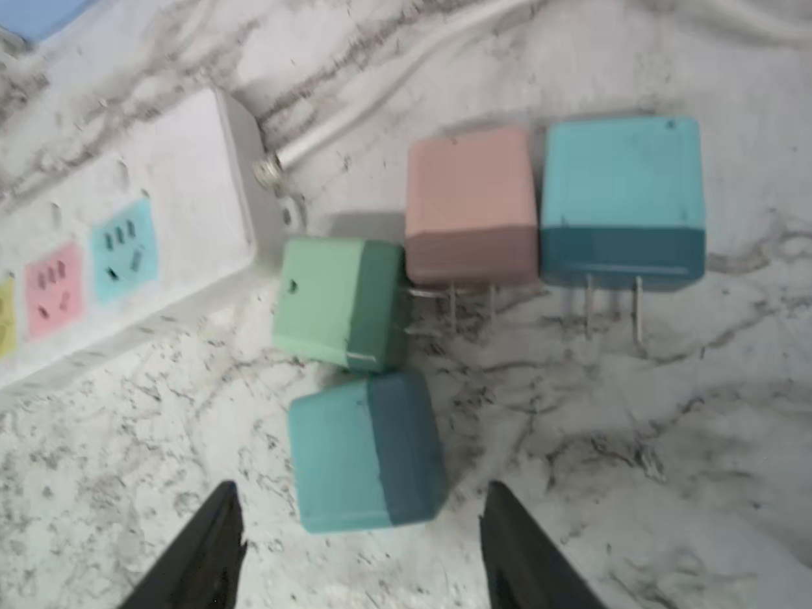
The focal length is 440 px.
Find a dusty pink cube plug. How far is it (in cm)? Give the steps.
Pixel: (471, 220)
Opposite edges: (407, 207), (535, 204)
Apparent span = √((535 − 407)² + (207 − 204)²) = 128 px
Real span ≈ 4.2 cm
Distance from the camera = focal length × real span / apparent span = 440 × 4.2 / 128 = 14.4 cm
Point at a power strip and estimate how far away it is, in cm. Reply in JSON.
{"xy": [156, 231], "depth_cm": 18.2}
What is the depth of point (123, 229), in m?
0.189
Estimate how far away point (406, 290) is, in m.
0.156
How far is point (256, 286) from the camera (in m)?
0.188
